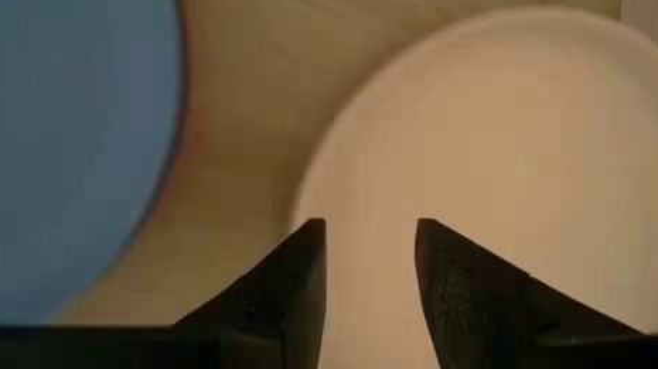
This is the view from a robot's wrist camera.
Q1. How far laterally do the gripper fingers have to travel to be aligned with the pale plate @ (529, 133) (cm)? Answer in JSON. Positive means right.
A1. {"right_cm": 7.5}

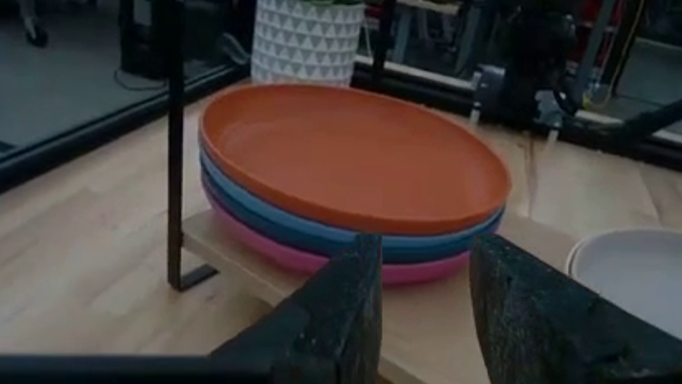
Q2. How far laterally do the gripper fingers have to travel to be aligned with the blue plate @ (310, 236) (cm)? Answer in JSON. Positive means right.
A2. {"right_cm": -4.8}

